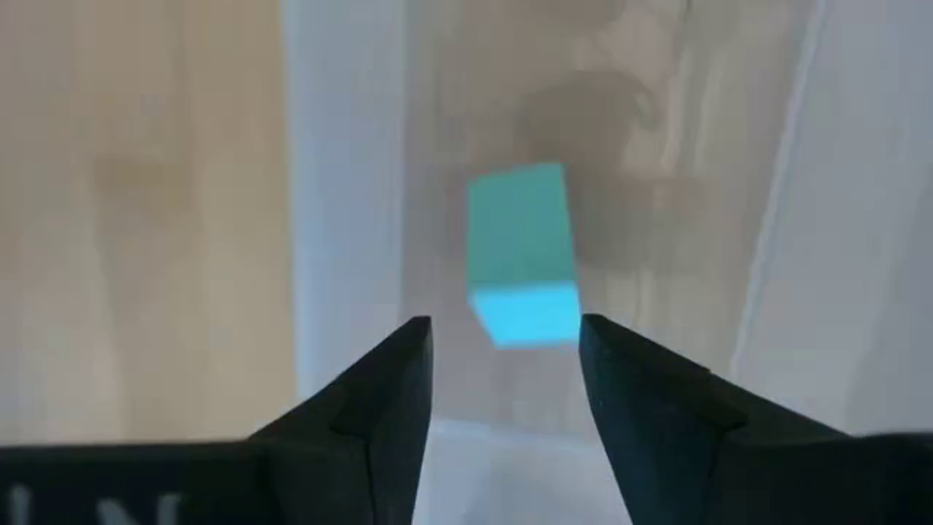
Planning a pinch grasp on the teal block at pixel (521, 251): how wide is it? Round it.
I'd say 3 centimetres.

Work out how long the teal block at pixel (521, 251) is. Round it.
Around 5 centimetres long.

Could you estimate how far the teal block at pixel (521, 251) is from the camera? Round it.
The depth is 13 centimetres.

